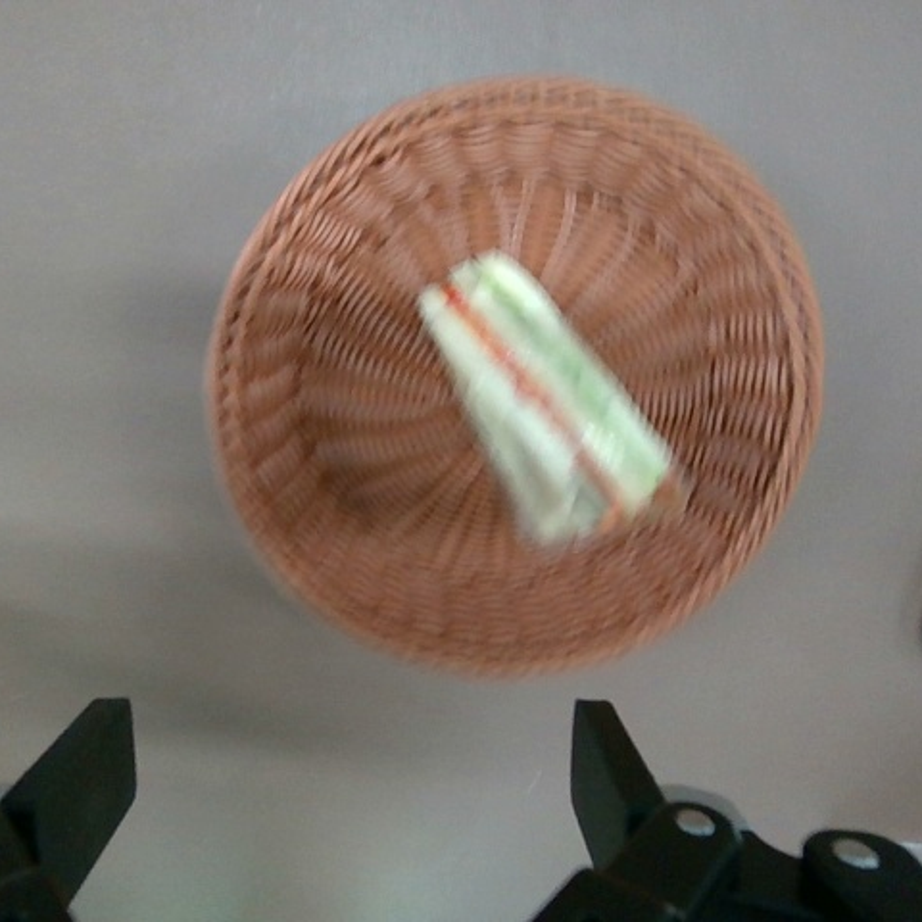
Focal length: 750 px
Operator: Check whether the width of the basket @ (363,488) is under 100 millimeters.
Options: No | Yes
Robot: No
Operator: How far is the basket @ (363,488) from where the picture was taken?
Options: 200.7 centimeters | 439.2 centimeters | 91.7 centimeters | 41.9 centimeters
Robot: 41.9 centimeters
